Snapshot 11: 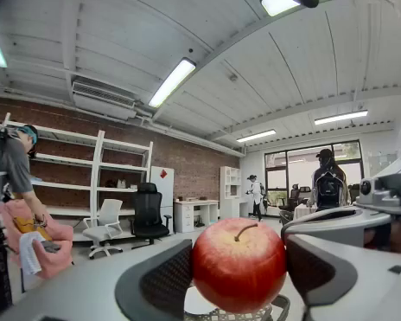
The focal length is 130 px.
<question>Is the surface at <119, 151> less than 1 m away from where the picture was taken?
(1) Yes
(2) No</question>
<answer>2</answer>
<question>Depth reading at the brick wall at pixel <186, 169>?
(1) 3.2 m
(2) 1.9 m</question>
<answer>1</answer>
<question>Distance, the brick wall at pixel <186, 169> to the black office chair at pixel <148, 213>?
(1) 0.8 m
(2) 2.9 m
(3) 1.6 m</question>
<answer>3</answer>
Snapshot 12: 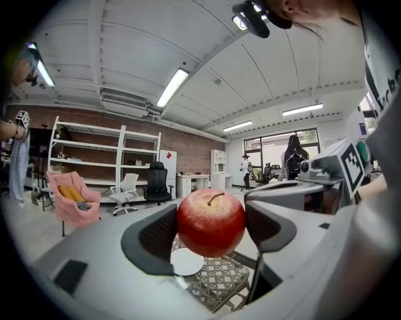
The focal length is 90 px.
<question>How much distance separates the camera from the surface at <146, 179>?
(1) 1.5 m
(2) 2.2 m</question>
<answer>2</answer>
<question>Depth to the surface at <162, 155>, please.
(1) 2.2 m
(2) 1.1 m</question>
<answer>1</answer>
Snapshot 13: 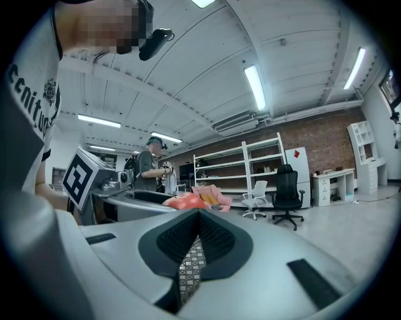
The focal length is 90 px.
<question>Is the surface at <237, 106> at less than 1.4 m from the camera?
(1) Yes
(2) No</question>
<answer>2</answer>
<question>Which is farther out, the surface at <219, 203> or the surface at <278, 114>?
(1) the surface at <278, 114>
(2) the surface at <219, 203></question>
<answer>1</answer>
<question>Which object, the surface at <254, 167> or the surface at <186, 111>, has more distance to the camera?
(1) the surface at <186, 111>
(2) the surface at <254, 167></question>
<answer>2</answer>
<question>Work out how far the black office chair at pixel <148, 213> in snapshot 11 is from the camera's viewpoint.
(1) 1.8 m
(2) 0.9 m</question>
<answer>1</answer>
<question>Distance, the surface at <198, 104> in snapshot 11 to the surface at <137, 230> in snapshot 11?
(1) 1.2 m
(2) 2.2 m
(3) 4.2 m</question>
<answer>2</answer>
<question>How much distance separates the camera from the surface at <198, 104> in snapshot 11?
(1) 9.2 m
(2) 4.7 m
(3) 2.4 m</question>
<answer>3</answer>
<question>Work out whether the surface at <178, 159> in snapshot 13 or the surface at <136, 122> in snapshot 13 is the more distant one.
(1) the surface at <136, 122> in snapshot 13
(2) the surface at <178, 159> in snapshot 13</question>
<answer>2</answer>
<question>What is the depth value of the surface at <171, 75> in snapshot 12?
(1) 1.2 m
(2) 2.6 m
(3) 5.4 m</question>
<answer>1</answer>
